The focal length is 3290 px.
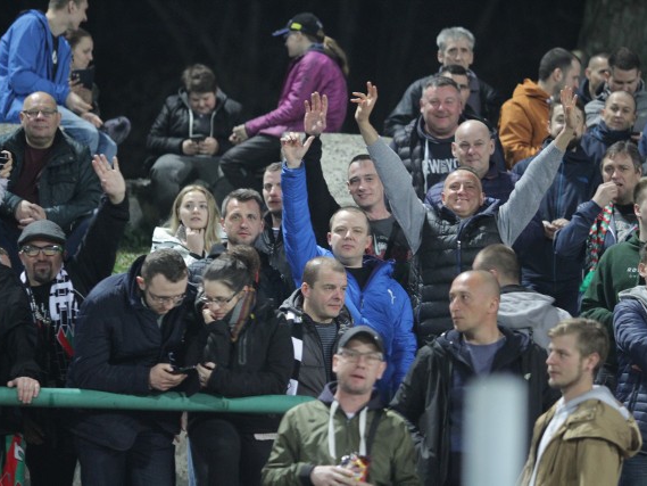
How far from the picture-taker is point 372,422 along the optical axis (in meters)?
14.6

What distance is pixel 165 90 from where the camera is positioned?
30.1 m

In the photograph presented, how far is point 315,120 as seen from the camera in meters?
19.3

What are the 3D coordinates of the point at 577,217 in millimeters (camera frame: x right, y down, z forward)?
(1509, -149, 19598)

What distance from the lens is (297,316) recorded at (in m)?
17.0

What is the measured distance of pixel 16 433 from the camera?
16559mm

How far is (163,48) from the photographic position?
98.4 feet

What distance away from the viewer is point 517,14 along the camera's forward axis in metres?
30.5

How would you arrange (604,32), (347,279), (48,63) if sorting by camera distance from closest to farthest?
1. (347,279)
2. (48,63)
3. (604,32)

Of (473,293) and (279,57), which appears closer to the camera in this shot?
(473,293)

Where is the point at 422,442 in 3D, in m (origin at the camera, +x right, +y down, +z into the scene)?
(0.46, 0.93, 15.31)

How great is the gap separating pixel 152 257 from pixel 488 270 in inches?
68.1

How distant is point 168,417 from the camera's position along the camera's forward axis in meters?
16.5

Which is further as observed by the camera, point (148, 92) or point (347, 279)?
point (148, 92)

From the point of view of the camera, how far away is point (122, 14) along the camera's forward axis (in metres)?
29.8

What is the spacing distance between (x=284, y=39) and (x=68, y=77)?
638 centimetres

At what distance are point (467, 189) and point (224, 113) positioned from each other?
7.95 m

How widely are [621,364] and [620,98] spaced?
584 cm

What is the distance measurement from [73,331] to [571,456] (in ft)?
12.7

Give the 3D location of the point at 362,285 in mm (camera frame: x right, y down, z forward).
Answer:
(214, 233, 18219)

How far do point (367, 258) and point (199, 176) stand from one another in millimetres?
7466

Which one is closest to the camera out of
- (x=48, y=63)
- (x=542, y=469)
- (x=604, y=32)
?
(x=542, y=469)

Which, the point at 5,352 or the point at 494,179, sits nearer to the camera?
the point at 5,352
